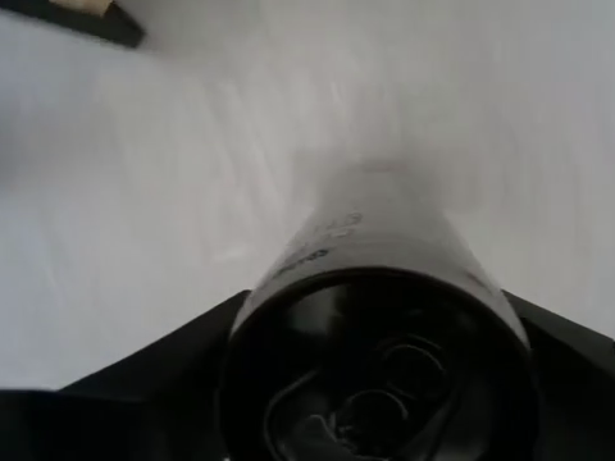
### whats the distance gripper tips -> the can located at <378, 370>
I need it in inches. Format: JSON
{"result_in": 1.5}

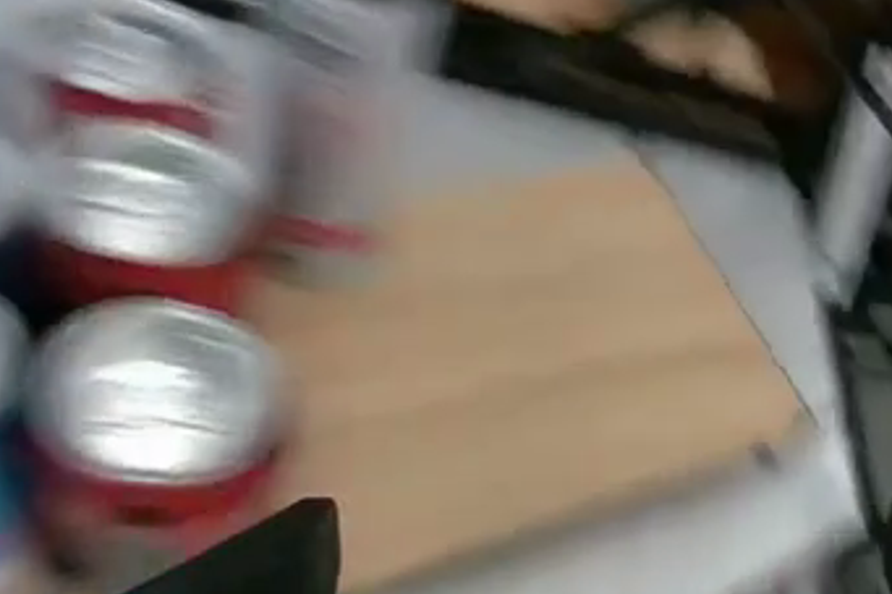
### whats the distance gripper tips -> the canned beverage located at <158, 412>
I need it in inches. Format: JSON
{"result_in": 5.6}

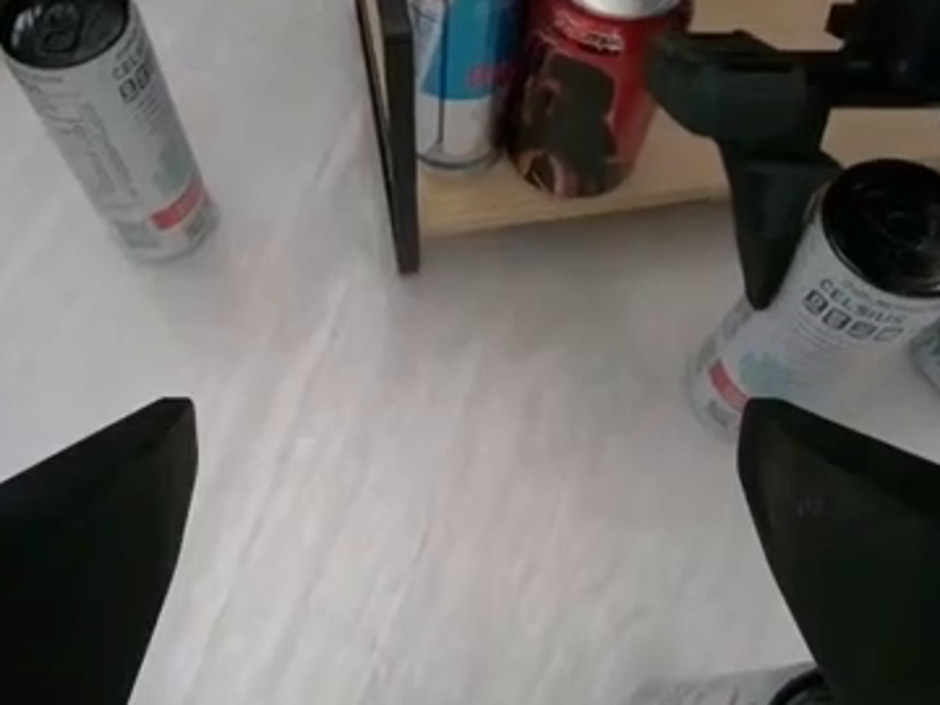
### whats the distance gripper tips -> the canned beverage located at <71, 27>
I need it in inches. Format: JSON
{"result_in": 11.2}

